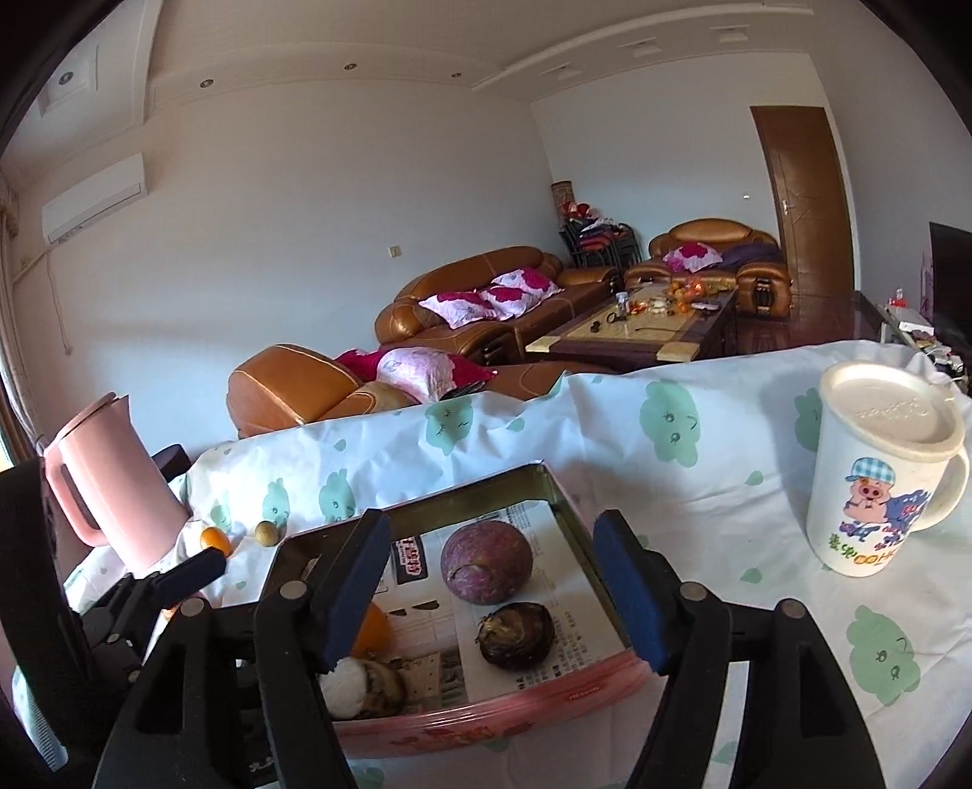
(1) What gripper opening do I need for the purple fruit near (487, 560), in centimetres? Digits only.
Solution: 4.9
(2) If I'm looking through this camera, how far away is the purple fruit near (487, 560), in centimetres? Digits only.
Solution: 17.7
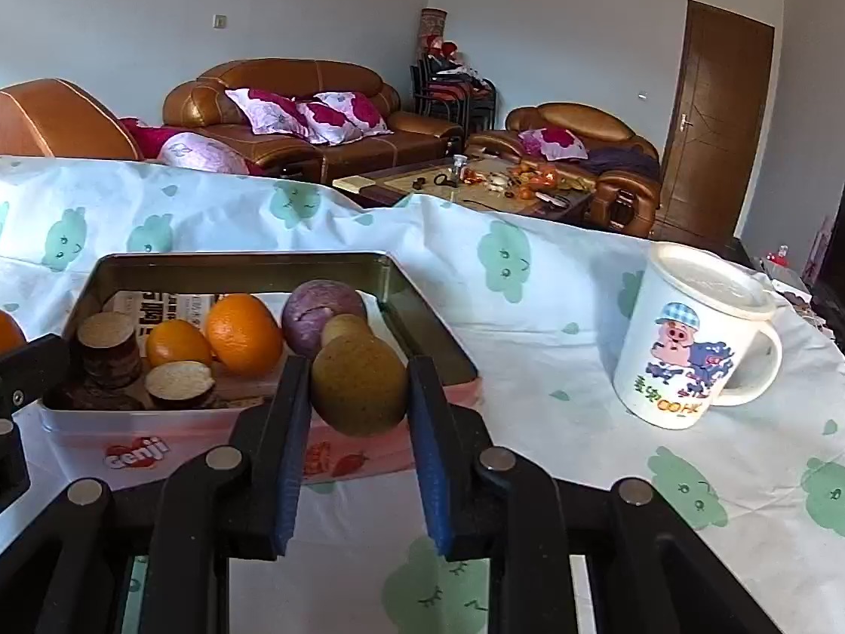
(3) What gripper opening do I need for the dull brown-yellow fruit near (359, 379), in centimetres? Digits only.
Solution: 2.3
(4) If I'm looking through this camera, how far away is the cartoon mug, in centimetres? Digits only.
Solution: 20.0
